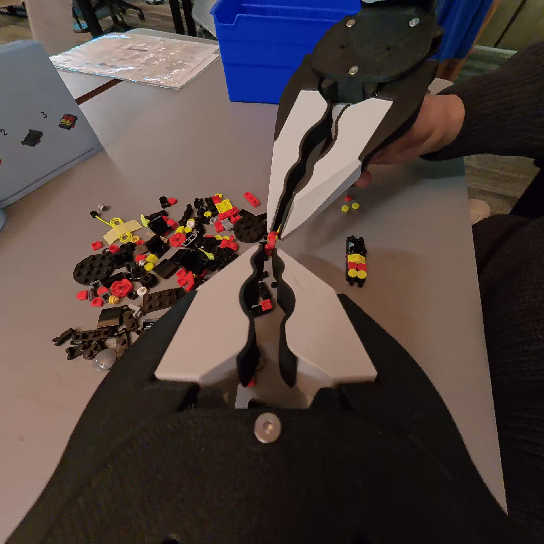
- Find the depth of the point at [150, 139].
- Seen from the camera, the point at [150, 139] lies at a depth of 321 mm.
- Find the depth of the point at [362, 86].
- Seen from the camera, the point at [362, 86] lies at a depth of 147 mm.
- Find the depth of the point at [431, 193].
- Seen from the camera, the point at [431, 193] lies at a depth of 278 mm.
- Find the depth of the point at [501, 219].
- Seen from the camera, the point at [501, 219] lies at a depth of 262 mm.
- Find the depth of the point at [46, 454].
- Seen from the camera, the point at [46, 454] lies at a depth of 139 mm.
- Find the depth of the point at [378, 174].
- Seen from the camera, the point at [378, 174] lies at a depth of 294 mm.
